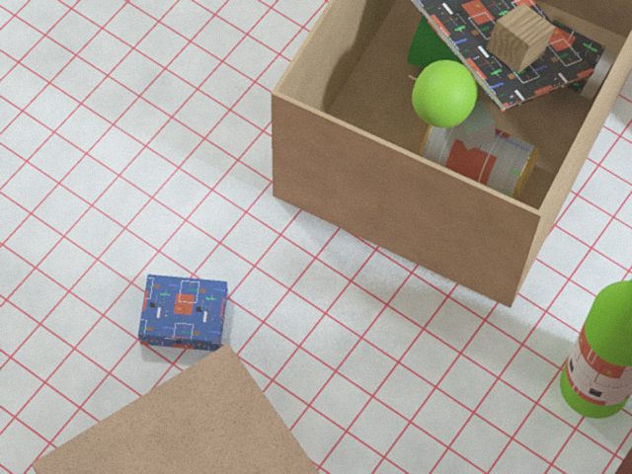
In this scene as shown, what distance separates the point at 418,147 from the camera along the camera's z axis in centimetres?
172.1

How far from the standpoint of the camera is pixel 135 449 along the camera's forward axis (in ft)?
4.893

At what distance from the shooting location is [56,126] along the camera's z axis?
1728 millimetres

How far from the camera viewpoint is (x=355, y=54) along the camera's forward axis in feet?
5.706

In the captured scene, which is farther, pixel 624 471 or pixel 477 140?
pixel 477 140

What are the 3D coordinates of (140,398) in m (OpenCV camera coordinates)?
(-0.181, 0.166, 1.516)

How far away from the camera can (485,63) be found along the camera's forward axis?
5.201ft

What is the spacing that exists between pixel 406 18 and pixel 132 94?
1.138 ft

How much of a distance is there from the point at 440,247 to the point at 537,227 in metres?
0.159

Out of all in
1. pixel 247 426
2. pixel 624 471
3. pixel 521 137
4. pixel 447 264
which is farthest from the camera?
pixel 521 137

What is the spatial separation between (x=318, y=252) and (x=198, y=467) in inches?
11.93

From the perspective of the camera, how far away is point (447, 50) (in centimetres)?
170.2

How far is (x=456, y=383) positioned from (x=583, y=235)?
0.775 ft

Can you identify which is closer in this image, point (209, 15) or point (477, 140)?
point (477, 140)

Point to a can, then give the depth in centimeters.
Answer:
[485, 160], 164.7 centimeters

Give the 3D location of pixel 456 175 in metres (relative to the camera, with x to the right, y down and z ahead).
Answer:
(0.139, -0.061, 1.456)

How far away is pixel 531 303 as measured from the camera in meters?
1.636

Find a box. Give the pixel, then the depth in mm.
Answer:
(183, 312), 1593 mm

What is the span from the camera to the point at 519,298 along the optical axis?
1638 mm
